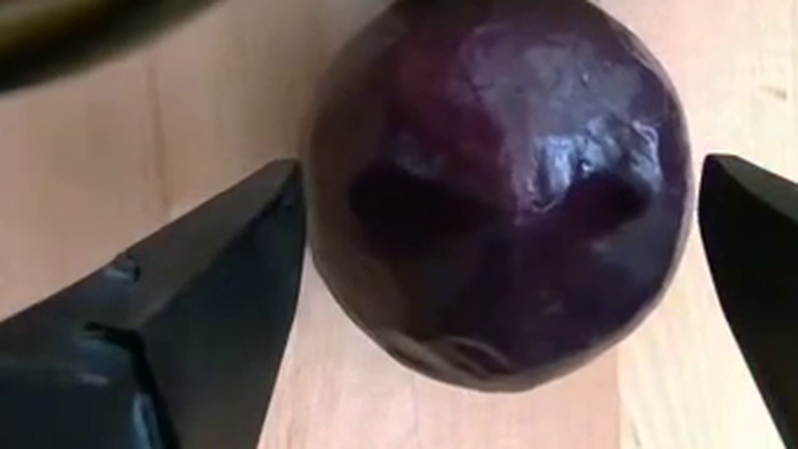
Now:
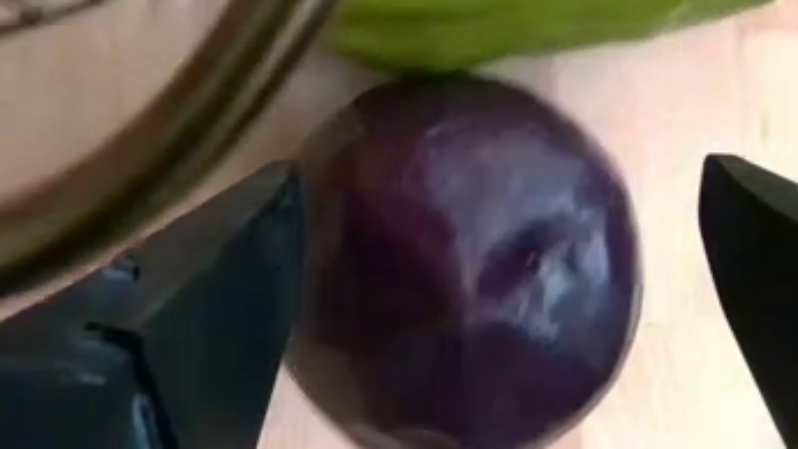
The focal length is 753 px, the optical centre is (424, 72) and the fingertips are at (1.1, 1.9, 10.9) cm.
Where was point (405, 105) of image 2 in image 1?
[449, 4]
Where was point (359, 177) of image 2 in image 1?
[400, 79]
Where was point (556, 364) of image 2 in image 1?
[603, 276]
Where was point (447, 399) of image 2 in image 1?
[490, 308]
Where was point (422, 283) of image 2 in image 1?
[464, 188]
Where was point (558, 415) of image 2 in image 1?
[602, 330]
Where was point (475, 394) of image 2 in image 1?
[520, 303]
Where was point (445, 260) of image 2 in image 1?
[490, 164]
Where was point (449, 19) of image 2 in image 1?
out of view
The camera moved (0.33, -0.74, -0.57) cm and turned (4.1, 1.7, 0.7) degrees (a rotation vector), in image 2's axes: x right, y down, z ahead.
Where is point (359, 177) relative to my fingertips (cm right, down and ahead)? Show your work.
Same point in image 1: (400, 79)
Lens distortion: small
Without the rotation = (400, 79) rotated by (-4.1, -1.7, -0.7) degrees = (378, 133)
Disparity in y = 133 - 177 = -44 px
Pixels from centre = 133 - 72 = 61 px
Depth = (focal length * move down - pixels from centre * move ahead) / disparity = (753 * (-0.74) - 61 * (-0.57)) / (-44) = (-557.22 - (-34.77)) / (-44) = -522.45 / (-44) = 11.9 cm
Right of the camera = (x - centre x) * depth / focal length = (359 - 424) * 11.9 / 753 = -1.0 cm
Down from the camera = (y - centre y) * depth / focal length = (177 - 72) * 11.9 / 753 = 1.7 cm
Offset = (right, down, depth) - fingertips = (-1.0, 1.7, 11.9) - (1.1, 1.9, 10.9) = (-2.1, -0.2, 1.0) cm
Between the fingers? maybe
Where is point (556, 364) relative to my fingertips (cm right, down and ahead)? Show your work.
Same point in image 1: (603, 276)
Lens distortion: small
Without the rotation = (603, 276) rotated by (-4.1, -1.7, -0.7) degrees = (586, 331)
Disparity in y = 331 - 364 = -33 px
Pixels from centre = 331 - 72 = 259 px
Depth = (focal length * move down - pixels from centre * move ahead) / disparity = (753 * (-0.74) - 259 * (-0.57)) / (-33) = (-557.22 - (-147.63)) / (-33) = -409.59 / (-33) = 12.4 cm
Right of the camera = (x - centre x) * depth / focal length = (556 - 424) * 12.4 / 753 = 2.2 cm
Down from the camera = (y - centre y) * depth / focal length = (364 - 72) * 12.4 / 753 = 4.8 cm
Offset = (right, down, depth) - fingertips = (2.2, 4.8, 12.4) - (1.1, 1.9, 10.9) = (1.1, 2.9, 1.5) cm
Between the fingers? no
